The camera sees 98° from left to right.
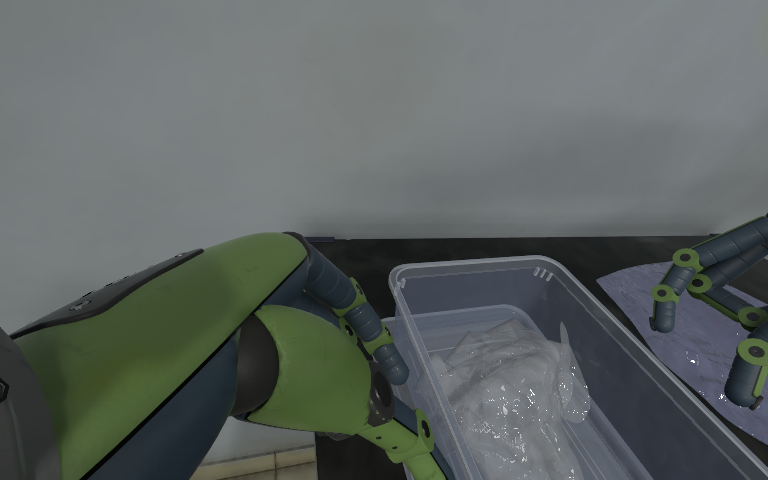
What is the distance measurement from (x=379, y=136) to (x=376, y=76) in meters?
0.064

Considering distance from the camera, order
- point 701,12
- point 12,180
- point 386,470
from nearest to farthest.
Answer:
1. point 386,470
2. point 12,180
3. point 701,12

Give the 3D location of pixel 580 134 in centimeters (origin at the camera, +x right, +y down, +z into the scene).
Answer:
(26.5, -14.2, 45.3)

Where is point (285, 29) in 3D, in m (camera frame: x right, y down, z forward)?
(-0.090, -0.192, 0.307)

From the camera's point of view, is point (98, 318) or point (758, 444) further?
point (758, 444)

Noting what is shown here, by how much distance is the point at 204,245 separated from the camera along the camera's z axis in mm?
426

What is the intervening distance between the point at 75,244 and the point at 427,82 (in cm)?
43.8

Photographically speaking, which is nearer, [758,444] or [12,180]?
[758,444]

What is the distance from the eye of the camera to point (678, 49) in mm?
410

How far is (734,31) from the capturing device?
41.2 centimetres

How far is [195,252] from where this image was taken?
8.9 cm

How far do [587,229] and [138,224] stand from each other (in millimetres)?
660

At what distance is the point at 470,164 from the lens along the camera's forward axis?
1.452ft

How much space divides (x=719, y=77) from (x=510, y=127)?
0.299m

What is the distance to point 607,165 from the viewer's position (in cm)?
49.9

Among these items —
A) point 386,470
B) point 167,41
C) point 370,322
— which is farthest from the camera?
point 167,41

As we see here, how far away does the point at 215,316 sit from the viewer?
2.69 inches

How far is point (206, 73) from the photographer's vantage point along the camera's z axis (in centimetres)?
31.4

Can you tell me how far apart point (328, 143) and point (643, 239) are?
55.5 centimetres

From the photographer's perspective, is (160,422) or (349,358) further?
(349,358)

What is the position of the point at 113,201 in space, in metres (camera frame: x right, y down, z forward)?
(-0.294, -0.042, 0.366)

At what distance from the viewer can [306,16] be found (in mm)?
305

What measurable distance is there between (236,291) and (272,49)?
0.311m
